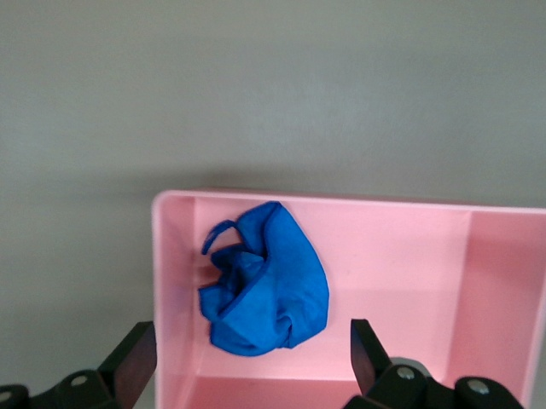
Input: Okay, pixel (341, 271) versus pixel (85, 378): which one's closer to the camera?
Output: pixel (85, 378)
Input: Tell me the distance between the camera and pixel (438, 346). (Unit: centimeters)
Output: 38.2
Input: I need the actual distance from pixel (85, 378) to pixel (44, 119), not the on-screen one. (Unit: centimeters)
Output: 31.1
